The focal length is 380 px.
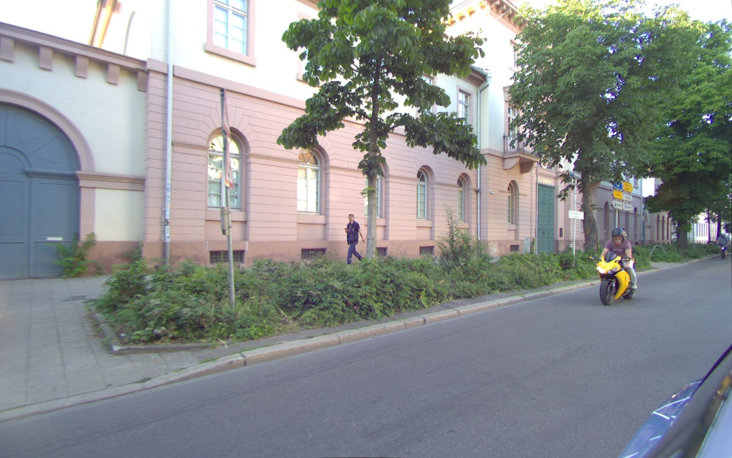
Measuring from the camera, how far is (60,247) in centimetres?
917

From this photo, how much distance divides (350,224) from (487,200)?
9.62m

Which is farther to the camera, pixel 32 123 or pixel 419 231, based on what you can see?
pixel 419 231

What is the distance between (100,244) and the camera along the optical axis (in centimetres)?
960

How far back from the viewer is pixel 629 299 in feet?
29.0

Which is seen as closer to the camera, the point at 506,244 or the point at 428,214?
the point at 428,214

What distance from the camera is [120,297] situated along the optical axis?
6590 mm

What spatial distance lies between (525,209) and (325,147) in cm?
1412

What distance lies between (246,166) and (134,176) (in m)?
3.14

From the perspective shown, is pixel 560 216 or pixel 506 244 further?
pixel 560 216

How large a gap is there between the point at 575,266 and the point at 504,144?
9495 millimetres

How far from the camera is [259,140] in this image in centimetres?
1200

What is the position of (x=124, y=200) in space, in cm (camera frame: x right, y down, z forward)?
(-626, -61, 999)

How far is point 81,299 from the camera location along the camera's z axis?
713cm

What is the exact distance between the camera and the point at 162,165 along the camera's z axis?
1020 centimetres

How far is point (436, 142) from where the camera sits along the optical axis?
300 inches

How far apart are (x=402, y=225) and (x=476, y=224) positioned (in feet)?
18.6

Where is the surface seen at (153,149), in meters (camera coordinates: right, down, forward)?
(-5.52, -1.93, 10.07)

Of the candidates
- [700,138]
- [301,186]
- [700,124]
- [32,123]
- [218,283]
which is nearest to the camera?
[218,283]

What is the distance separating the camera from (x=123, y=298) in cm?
666

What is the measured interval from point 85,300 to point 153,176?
3994 mm

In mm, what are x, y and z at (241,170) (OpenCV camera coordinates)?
(-3822, -1659, 12073)

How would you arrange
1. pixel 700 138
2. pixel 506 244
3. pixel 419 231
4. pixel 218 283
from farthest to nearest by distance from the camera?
pixel 700 138, pixel 506 244, pixel 419 231, pixel 218 283
